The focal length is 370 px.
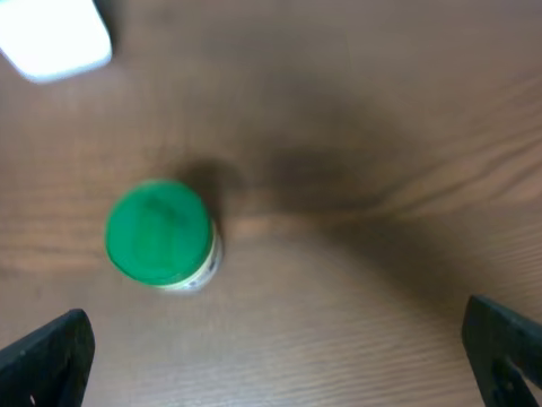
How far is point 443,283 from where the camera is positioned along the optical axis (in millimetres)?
304

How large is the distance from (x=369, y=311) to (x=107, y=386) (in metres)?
0.211

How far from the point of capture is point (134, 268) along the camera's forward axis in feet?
0.722

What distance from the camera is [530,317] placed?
298mm

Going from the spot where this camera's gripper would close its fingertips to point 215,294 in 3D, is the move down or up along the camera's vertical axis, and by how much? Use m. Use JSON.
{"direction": "down", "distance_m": 0.039}

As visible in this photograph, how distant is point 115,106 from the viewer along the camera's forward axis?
1.129 feet

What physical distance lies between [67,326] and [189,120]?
0.282m

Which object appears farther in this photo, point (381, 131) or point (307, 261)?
point (381, 131)

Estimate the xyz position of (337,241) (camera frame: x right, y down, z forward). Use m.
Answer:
(0.056, 0.032, 0.312)

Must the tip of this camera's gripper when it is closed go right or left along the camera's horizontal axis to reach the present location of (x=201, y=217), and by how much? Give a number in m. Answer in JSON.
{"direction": "left", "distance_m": 0.043}

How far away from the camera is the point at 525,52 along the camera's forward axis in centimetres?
37.3

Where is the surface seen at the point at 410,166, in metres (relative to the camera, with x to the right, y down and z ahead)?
(0.127, -0.033, 0.333)

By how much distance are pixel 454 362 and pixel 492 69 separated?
0.282 m

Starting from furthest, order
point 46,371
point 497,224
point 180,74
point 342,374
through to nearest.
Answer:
point 180,74 → point 497,224 → point 342,374 → point 46,371

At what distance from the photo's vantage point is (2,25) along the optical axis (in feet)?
0.994

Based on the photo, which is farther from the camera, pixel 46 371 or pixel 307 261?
pixel 307 261

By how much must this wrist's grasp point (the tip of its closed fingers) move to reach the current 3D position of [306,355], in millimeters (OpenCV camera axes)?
(28, 84, 191)

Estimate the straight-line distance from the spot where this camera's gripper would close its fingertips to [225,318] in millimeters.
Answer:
209

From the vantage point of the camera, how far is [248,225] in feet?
1.032

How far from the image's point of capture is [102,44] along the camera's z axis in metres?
0.348

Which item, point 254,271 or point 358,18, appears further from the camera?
point 358,18

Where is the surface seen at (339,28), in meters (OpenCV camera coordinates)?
(0.070, -0.180, 0.375)

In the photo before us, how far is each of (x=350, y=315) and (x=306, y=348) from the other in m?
0.044

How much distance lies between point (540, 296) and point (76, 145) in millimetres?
424

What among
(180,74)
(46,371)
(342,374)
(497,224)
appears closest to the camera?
(46,371)

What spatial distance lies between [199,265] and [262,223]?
9.2 centimetres

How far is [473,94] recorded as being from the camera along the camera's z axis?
35.7 cm
